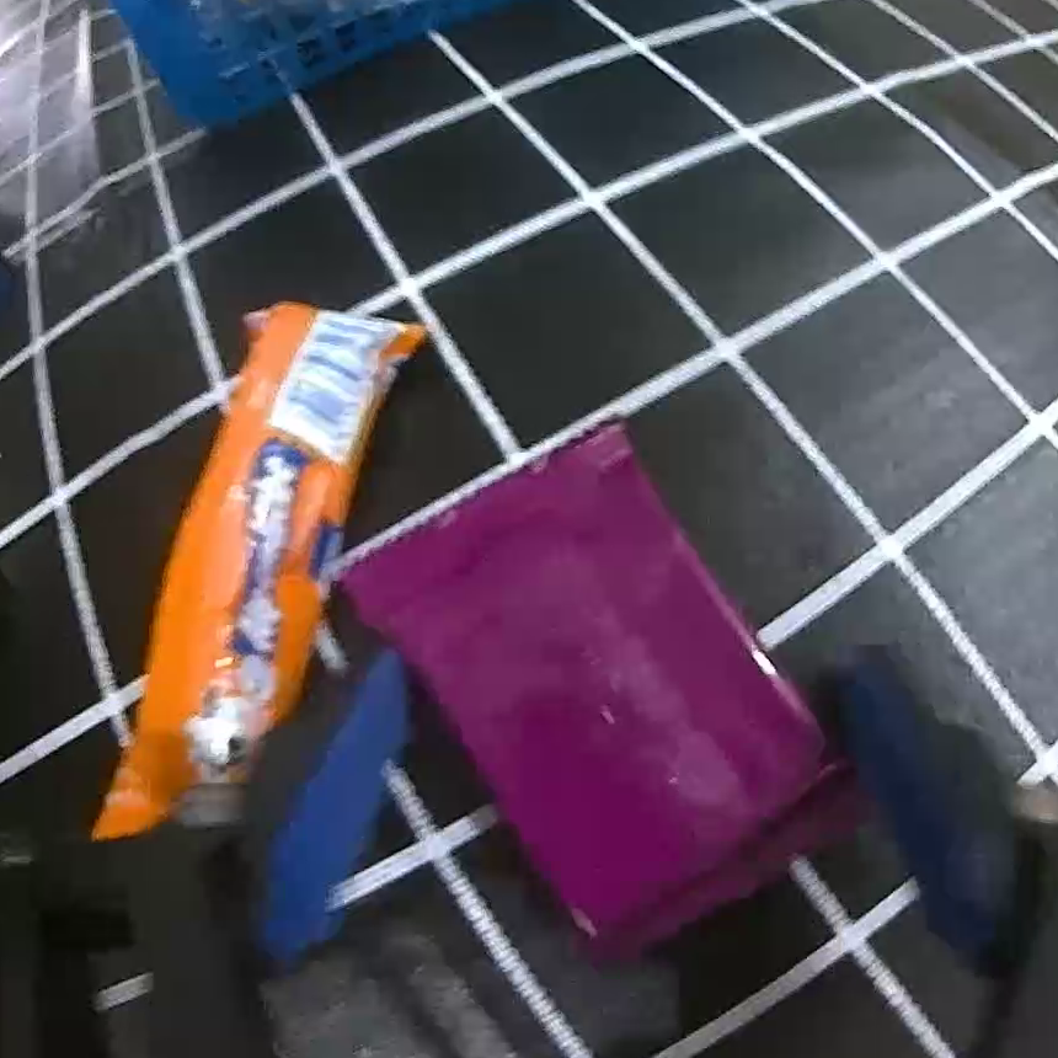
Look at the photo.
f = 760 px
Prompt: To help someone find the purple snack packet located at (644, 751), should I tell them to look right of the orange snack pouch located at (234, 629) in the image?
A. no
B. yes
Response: B

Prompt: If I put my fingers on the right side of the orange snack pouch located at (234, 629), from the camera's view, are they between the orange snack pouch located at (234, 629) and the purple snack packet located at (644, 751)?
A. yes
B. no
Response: A

